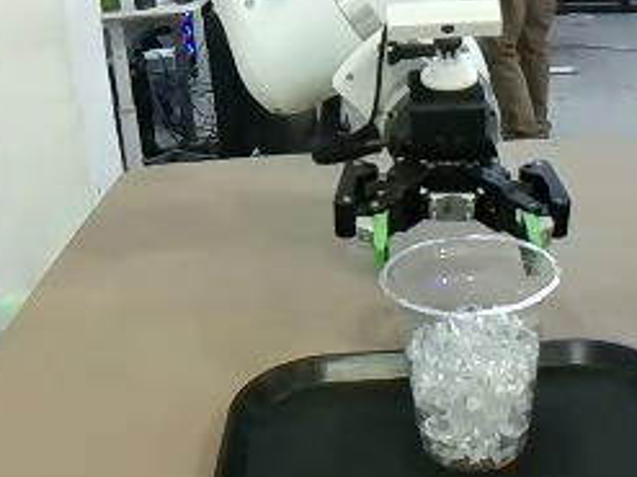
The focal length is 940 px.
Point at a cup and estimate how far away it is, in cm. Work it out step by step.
Pixel: (468, 295)
Opposite edges: (470, 235), (470, 470)
Apparent size = 470 - 235 = 235 px
Real size ≈ 12.2 cm
Distance from the camera = focal length × real size / apparent size = 940 × 12.2 / 235 = 48.8 cm
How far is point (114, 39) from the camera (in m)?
2.87
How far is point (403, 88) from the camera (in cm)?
63.5
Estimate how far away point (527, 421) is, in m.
0.47
